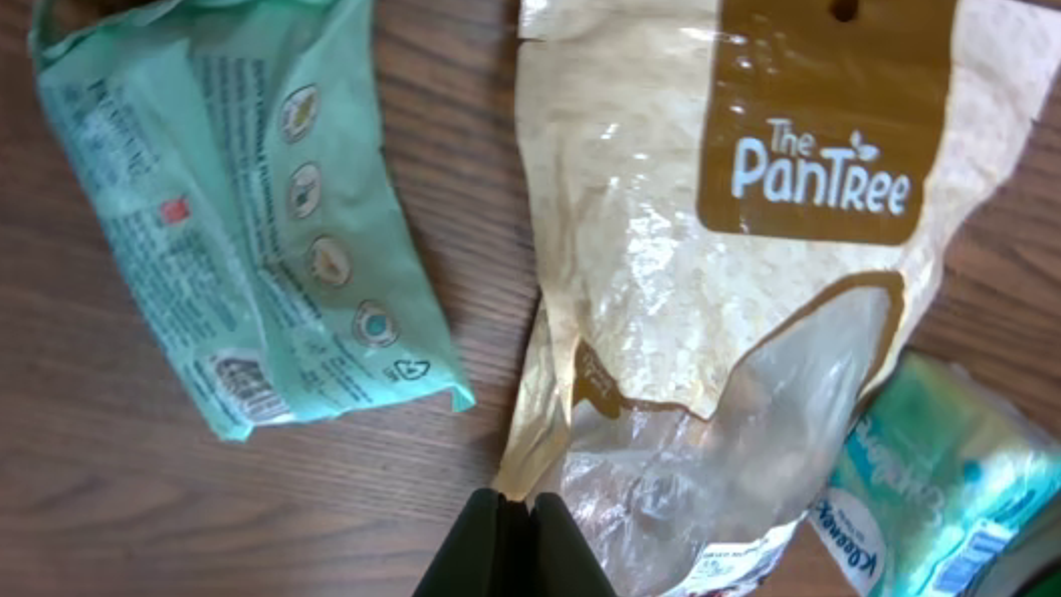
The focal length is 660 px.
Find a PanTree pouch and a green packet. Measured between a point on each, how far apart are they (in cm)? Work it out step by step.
PanTree pouch: pixel (780, 99), depth ~ 15.2 cm
Green packet: pixel (207, 93), depth ~ 13.0 cm
Difference across the image ~ 12.4 cm
Depth difference = 15.2 - 13.0 = 2.2 cm
Straight-line distance = sqrt(difference across the image**2 + depth difference**2) = sqrt(12.4**2 + 2.2**2) = 12.6 cm
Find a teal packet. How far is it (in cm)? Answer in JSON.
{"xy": [949, 473], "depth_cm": 18.2}
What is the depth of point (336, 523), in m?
0.234
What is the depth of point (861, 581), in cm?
20.6
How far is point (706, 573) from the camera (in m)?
0.191
